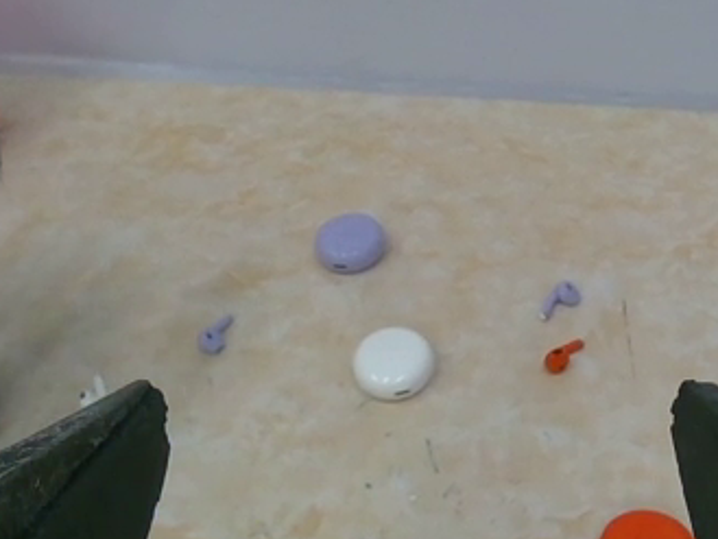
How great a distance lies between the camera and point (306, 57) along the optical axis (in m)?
0.795

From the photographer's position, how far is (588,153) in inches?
26.06

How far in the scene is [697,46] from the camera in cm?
66.2

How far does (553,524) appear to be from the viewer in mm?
432

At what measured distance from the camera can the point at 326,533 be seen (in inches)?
17.77

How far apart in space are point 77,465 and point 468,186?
0.556m

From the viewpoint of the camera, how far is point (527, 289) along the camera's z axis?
56.3 centimetres

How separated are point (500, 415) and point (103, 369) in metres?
0.257

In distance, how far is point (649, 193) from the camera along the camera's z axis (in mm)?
617

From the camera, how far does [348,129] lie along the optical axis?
2.408 ft

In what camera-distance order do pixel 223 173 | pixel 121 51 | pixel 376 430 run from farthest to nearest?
pixel 121 51, pixel 223 173, pixel 376 430

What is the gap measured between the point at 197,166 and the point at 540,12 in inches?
12.11

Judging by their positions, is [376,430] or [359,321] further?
[359,321]

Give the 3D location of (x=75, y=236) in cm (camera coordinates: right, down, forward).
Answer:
(-21.4, -2.5, 67.6)

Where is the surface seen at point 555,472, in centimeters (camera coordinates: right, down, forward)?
(10.7, 11.0, 45.5)

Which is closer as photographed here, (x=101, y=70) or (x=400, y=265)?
(x=400, y=265)

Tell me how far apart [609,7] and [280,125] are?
0.293 meters

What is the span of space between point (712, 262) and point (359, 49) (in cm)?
37.2

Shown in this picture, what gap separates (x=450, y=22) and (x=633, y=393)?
14.79 inches

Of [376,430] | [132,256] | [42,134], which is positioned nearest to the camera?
[376,430]

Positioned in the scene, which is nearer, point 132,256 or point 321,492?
point 321,492

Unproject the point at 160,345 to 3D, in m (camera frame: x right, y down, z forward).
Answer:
(-0.128, 0.050, 0.573)

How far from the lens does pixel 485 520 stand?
1.447 feet
